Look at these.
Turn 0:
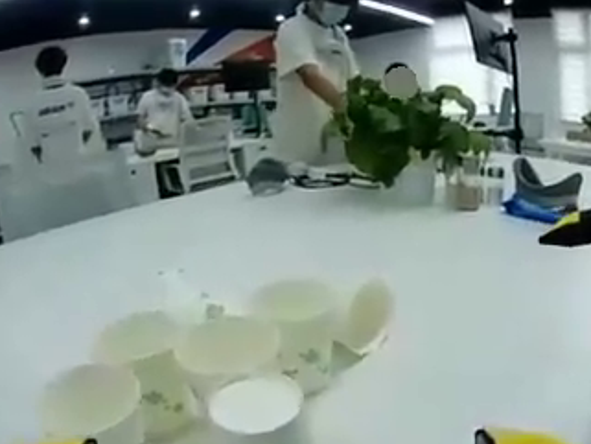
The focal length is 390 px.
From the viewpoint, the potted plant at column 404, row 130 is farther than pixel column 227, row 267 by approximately 19.8 cm.
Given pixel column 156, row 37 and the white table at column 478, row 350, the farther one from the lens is pixel column 156, row 37.
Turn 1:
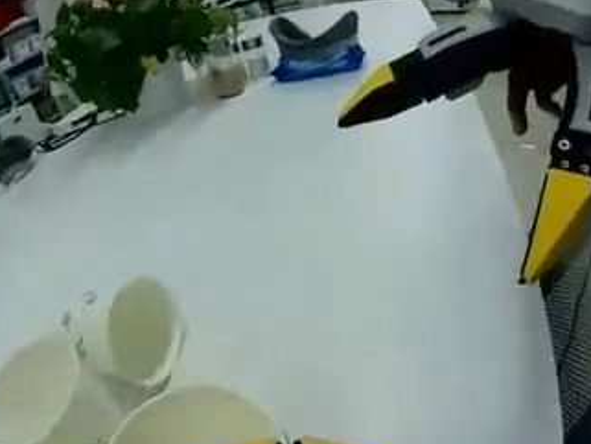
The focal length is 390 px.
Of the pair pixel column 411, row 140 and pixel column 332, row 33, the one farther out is pixel column 332, row 33.
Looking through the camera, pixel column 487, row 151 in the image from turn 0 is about 83.6 cm away.
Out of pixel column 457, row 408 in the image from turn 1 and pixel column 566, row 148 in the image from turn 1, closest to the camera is pixel column 566, row 148 in the image from turn 1.
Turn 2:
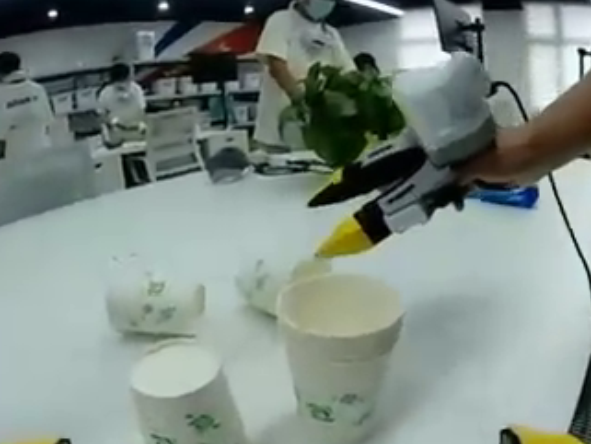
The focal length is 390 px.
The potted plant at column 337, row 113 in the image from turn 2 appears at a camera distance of 80.7 cm.
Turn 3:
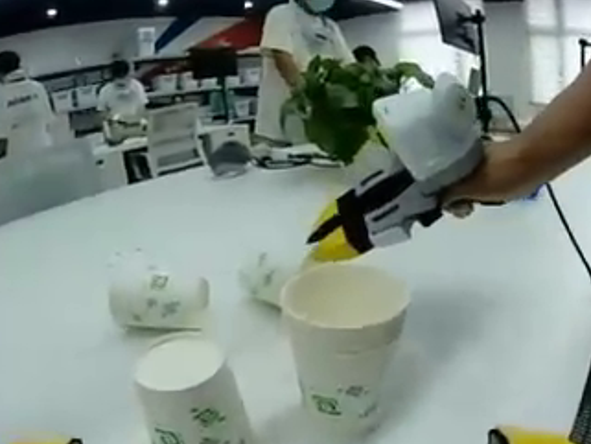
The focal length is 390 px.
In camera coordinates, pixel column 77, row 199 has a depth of 104.7 cm.
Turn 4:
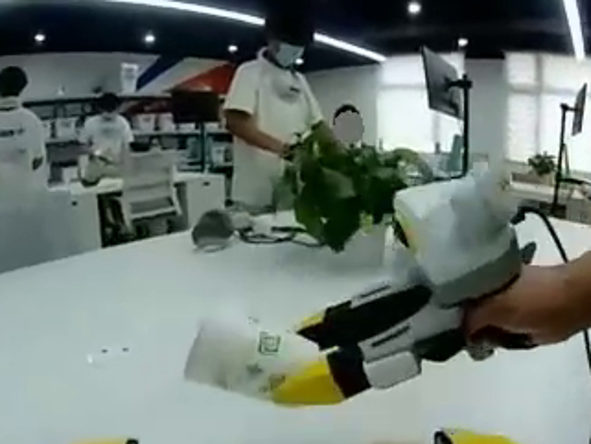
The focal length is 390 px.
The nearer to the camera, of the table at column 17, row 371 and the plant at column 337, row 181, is the table.
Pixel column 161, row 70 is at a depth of 575.1 cm.
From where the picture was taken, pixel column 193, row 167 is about 459.2 cm away.
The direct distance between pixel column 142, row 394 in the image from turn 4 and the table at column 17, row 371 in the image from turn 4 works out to 21.7 cm.
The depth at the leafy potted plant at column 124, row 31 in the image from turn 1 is 58.7 cm.
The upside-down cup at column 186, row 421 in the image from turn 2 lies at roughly 17.6 cm from the camera.
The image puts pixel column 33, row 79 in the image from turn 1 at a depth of 434.9 cm.
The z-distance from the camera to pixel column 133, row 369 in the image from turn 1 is 22.5 cm.
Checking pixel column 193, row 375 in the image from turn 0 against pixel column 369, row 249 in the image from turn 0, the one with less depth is pixel column 193, row 375 in the image from turn 0.
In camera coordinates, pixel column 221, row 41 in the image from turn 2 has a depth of 619.2 cm.
